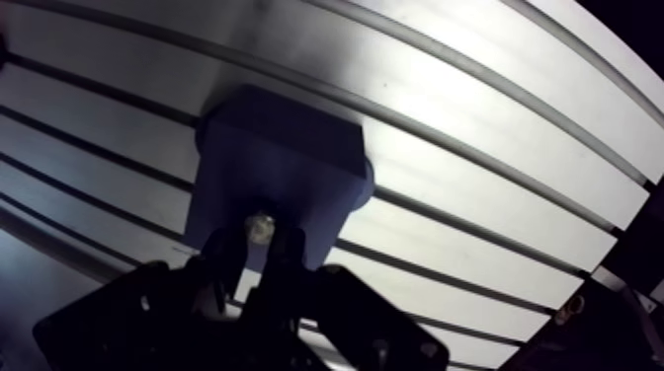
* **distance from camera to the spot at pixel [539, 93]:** 21 cm
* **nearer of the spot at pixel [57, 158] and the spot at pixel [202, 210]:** the spot at pixel [202, 210]
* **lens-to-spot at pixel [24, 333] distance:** 39 cm
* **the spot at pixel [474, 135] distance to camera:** 22 cm
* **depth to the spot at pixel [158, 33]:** 21 cm
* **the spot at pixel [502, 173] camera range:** 24 cm
